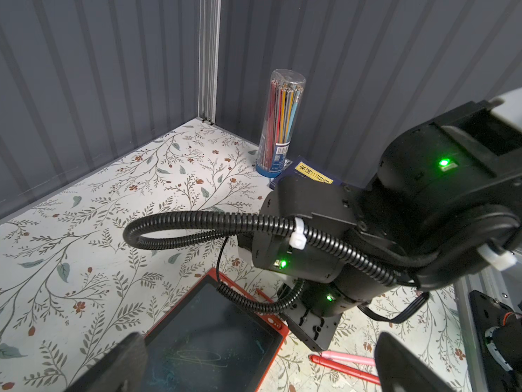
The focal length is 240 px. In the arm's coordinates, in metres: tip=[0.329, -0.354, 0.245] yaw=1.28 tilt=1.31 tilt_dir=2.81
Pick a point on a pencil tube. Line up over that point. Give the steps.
Pencil tube: pixel (287, 82)
Going straight down, the gripper lands: below the image
Gap right in the image ≈ 0.058 m
Gap up in the image ≈ 0.437 m
Image right, in the arm's axes = (cos(yaw), sin(yaw)) = (cos(1.28), sin(1.28)) = (0.287, 0.958)
Image up, in the arm's axes = (-sin(yaw), cos(yaw)) = (-0.958, 0.287)
Move = gap right * image right + gap up * image up = 0.058 * (0.287, 0.958) + 0.437 * (-0.958, 0.287) = (-0.402, 0.181) m
Target = tip + move = (0.329, -0.354) + (-0.402, 0.181) = (-0.073, -0.173) m
Length of the move = sqrt((-0.402)^2 + 0.181^2) = 0.441 m
Lined up before moving (within 0.02 m)? 0.441 >= 0.02, so no
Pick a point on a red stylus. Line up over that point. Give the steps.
Red stylus: pixel (348, 370)
Going straight down, the gripper lands: below the image
Gap right in the image ≈ 0.152 m
Gap up in the image ≈ 0.059 m
Image right, in the arm's axes = (cos(yaw), sin(yaw)) = (cos(1.28), sin(1.28)) = (0.287, 0.958)
Image up, in the arm's axes = (-sin(yaw), cos(yaw)) = (-0.958, 0.287)
Move = gap right * image right + gap up * image up = 0.152 * (0.287, 0.958) + 0.059 * (-0.958, 0.287) = (-0.013, 0.163) m
Target = tip + move = (0.329, -0.354) + (-0.013, 0.163) = (0.316, -0.191) m
Length of the move = sqrt((-0.013)^2 + 0.163^2) = 0.164 m
Lined up before moving (within 0.02 m)? 0.164 >= 0.02, so no
